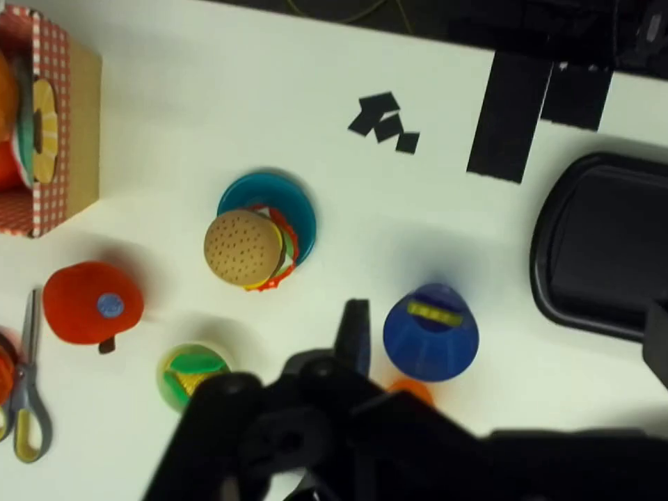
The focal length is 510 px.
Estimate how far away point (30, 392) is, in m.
0.559
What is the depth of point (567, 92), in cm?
44.0
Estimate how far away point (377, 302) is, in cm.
49.6
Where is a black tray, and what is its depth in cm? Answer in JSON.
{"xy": [612, 257], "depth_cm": 45.5}
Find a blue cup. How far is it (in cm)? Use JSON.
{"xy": [432, 351], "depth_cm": 43.1}
